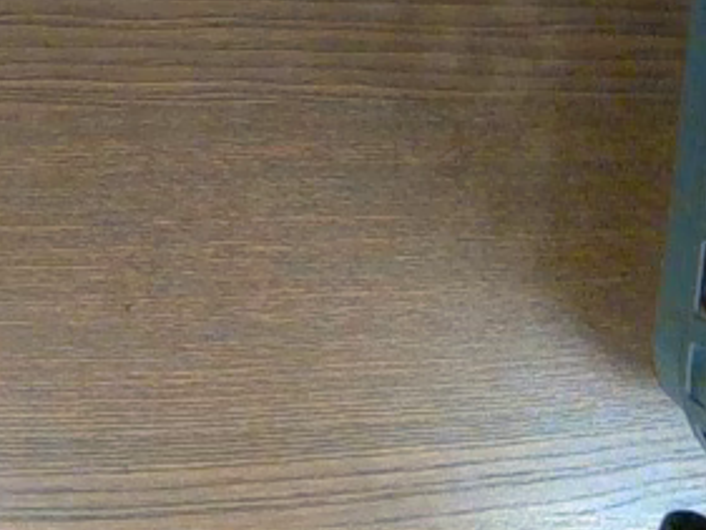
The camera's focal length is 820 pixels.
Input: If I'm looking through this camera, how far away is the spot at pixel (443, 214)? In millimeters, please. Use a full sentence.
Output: The distance from the camera to the spot at pixel (443, 214) is 327 millimeters.
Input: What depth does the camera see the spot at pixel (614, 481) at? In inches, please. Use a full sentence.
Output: The spot at pixel (614, 481) is at a depth of 13.9 inches.
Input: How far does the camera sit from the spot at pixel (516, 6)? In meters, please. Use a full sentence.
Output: Relative to the camera, the spot at pixel (516, 6) sits at a depth of 0.321 meters.
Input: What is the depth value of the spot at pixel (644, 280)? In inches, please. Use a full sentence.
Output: Seen from the camera, the spot at pixel (644, 280) lies at a depth of 13.6 inches.
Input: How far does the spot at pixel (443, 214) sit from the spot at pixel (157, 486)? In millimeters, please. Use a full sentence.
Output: The segment joining the spot at pixel (157, 486) and the spot at pixel (443, 214) has a length of 157 millimeters.
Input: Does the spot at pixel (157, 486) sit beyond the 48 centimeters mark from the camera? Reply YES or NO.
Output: NO.
